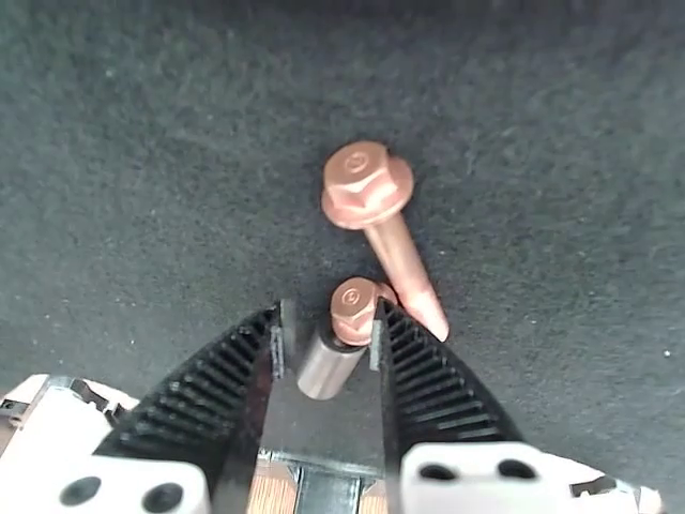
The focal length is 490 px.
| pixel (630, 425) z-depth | 0.145 m |
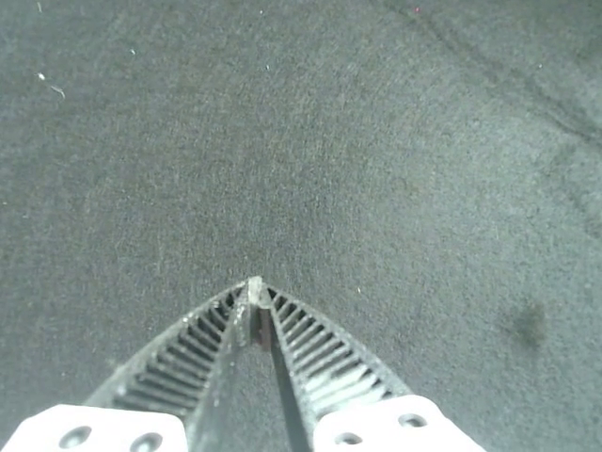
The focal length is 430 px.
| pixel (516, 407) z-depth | 0.153 m |
